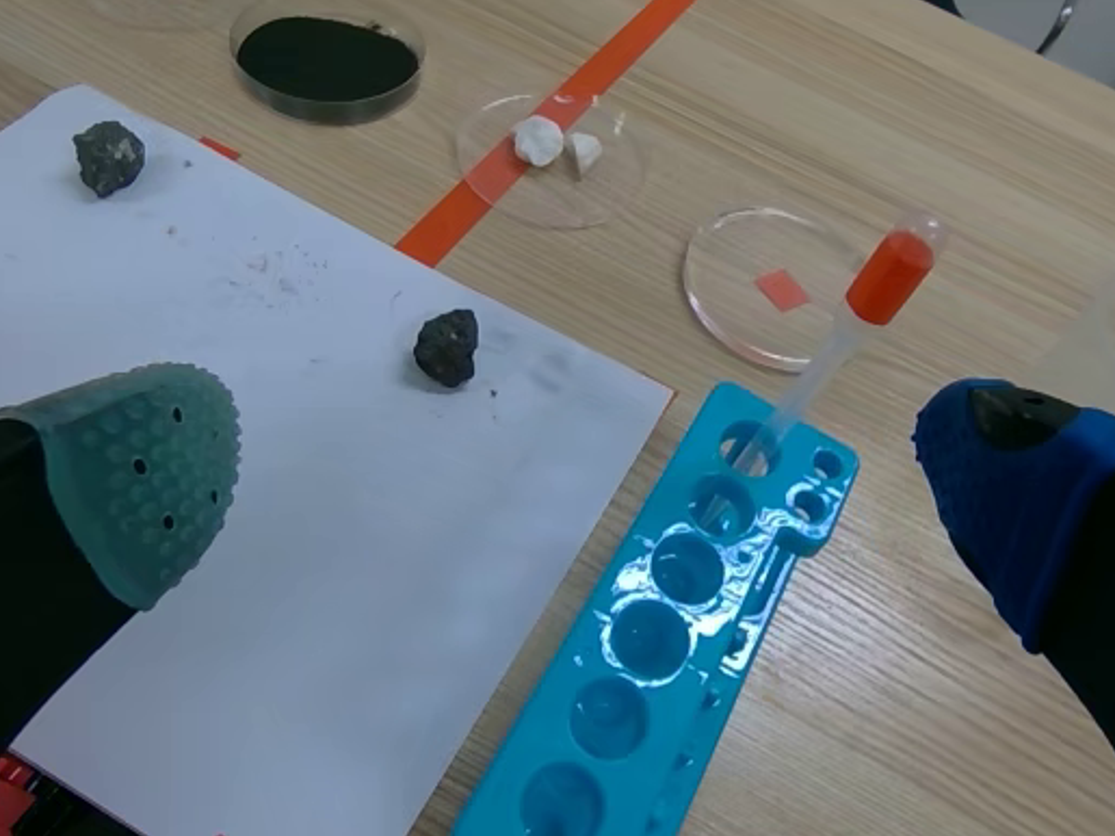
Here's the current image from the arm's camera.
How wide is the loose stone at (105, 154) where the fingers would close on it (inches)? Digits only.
1.0
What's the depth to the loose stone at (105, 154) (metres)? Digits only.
0.332
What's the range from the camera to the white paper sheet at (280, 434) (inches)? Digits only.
11.9
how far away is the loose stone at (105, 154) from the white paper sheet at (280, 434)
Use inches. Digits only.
5.6
